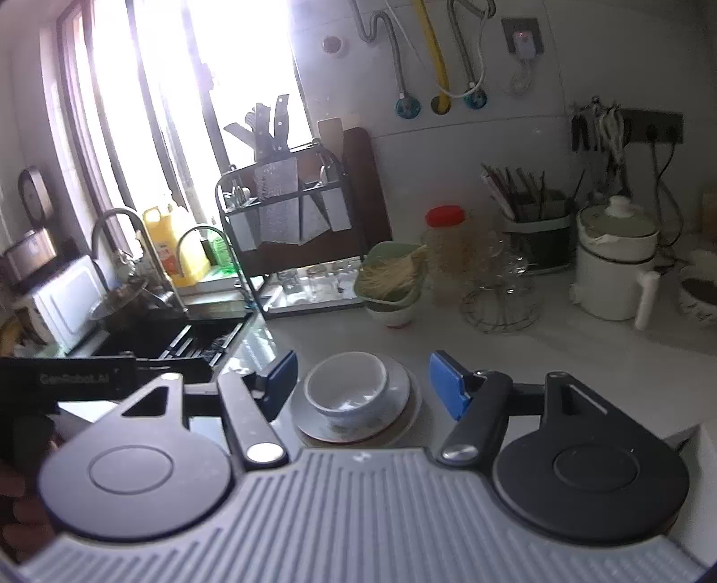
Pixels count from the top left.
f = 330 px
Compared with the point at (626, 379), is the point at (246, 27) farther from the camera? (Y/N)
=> Y.
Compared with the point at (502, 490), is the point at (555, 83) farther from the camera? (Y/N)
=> Y.
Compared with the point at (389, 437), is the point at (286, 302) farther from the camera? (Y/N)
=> Y.
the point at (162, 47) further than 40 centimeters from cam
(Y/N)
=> Y.
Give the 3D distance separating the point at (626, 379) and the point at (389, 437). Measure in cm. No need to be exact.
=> 39
